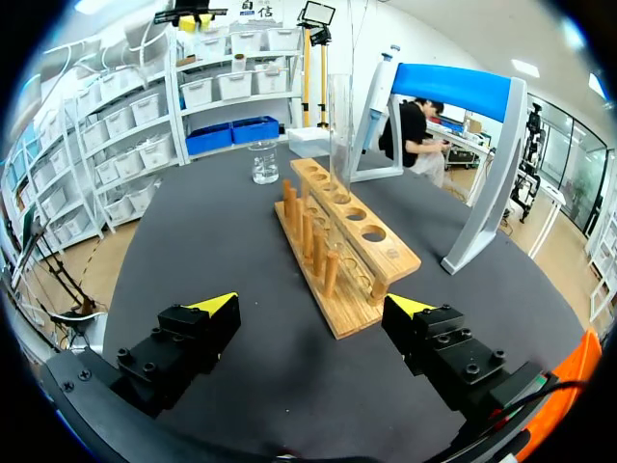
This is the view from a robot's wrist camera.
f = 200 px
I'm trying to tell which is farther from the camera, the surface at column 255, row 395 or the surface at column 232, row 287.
the surface at column 232, row 287
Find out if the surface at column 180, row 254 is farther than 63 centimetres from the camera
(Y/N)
N
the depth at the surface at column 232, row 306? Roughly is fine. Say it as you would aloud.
ten centimetres
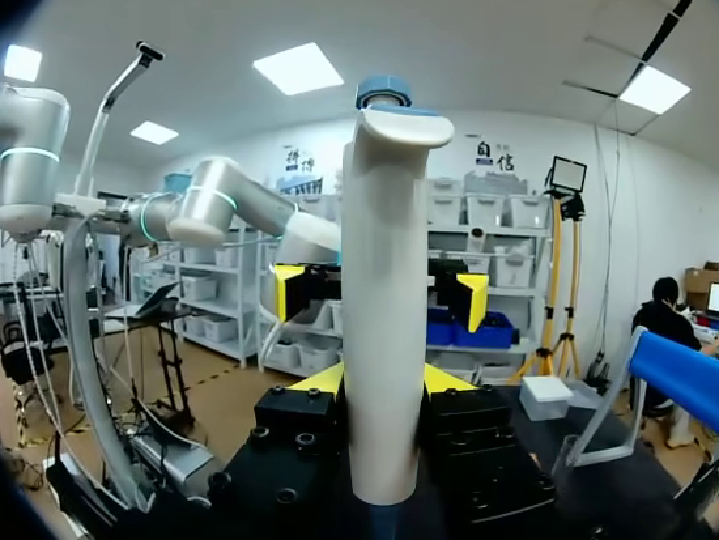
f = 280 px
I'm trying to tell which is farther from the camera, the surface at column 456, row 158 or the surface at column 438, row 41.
the surface at column 456, row 158
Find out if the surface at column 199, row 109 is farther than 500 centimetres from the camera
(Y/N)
N
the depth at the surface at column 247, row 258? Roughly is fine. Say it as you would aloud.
two hundred sixty-three centimetres
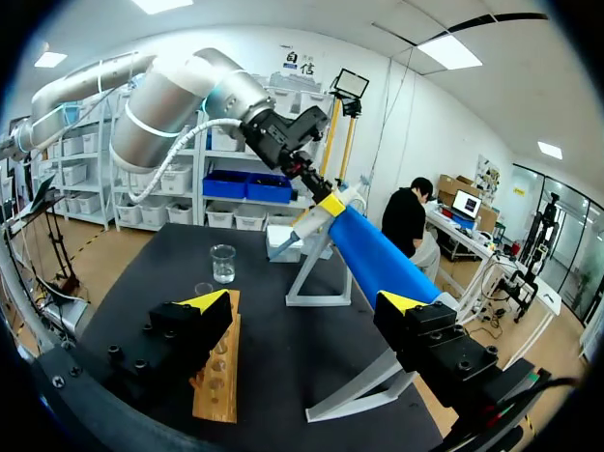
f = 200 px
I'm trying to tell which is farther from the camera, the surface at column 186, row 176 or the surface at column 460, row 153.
the surface at column 460, row 153
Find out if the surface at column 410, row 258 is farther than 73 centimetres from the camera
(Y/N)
Y
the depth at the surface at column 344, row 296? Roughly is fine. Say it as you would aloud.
forty-nine centimetres
